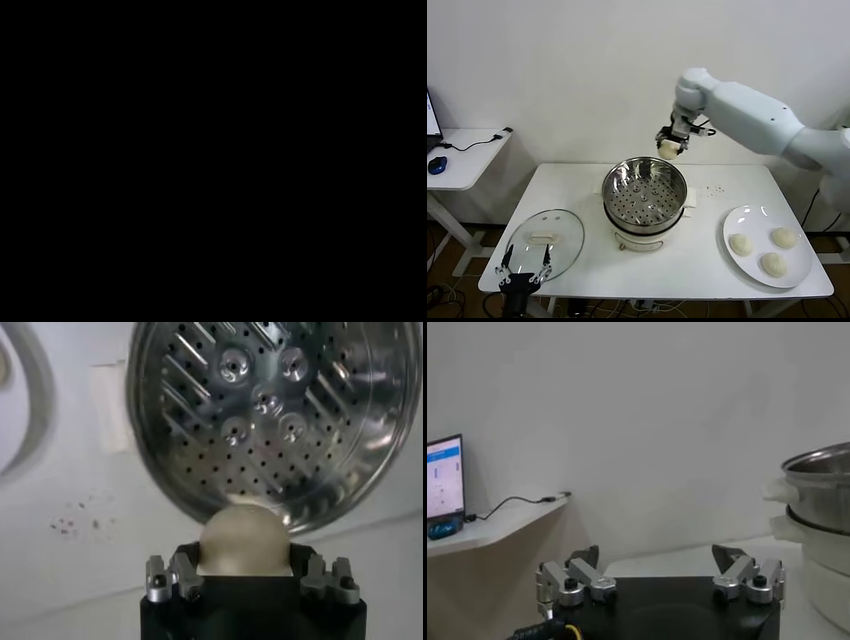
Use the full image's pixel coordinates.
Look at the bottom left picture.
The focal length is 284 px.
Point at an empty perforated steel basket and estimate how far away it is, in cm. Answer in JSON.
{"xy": [274, 408], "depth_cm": 33.9}
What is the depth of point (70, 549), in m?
0.51
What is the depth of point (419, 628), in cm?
40.6
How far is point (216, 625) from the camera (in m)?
0.13
